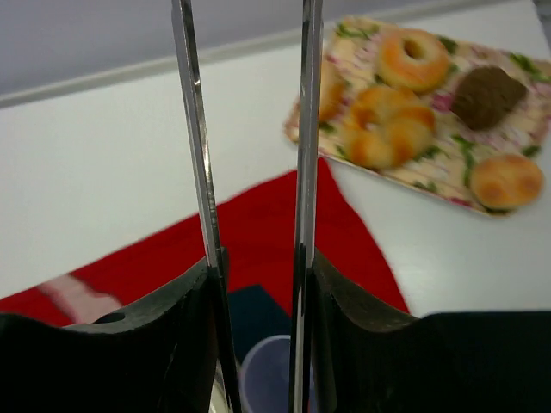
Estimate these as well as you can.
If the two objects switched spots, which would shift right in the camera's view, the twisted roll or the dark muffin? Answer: the twisted roll
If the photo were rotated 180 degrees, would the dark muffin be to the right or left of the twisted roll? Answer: left
